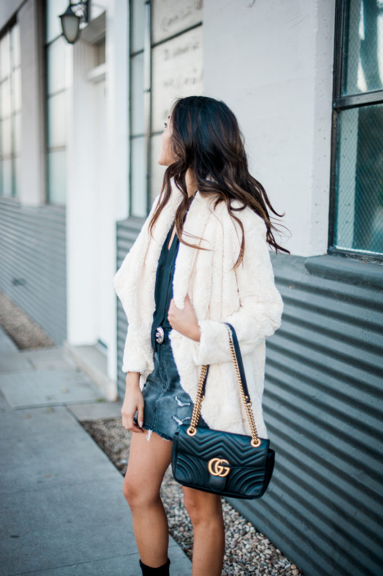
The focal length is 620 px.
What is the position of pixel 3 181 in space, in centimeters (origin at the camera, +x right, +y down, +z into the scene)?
(-364, -206, 1198)

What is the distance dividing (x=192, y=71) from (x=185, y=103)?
254 centimetres

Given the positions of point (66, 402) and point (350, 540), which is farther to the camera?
point (66, 402)

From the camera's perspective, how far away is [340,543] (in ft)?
8.77

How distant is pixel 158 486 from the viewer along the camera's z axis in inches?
88.2

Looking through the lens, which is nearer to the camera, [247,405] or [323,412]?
[247,405]

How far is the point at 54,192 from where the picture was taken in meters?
8.22

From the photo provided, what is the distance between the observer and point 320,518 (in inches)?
111

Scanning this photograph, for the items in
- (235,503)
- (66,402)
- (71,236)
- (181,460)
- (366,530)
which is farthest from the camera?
(71,236)

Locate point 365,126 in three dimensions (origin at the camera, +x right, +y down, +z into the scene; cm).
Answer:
(77, -72, 274)

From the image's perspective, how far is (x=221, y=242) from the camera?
204 centimetres

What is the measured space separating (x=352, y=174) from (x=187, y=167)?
1043mm

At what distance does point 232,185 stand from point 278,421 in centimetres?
153

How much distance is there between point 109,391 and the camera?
5.55 m

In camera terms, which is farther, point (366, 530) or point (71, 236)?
point (71, 236)

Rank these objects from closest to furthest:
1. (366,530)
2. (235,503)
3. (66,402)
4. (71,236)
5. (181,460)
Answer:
(181,460) < (366,530) < (235,503) < (66,402) < (71,236)

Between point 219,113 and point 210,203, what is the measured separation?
308mm

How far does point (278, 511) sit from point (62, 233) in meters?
4.82

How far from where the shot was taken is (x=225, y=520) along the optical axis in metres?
3.47

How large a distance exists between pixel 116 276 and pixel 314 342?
1074mm

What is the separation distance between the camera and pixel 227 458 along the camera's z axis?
78.0 inches

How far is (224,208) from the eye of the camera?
207 cm

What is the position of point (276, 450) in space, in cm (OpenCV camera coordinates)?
(44, 84, 319)
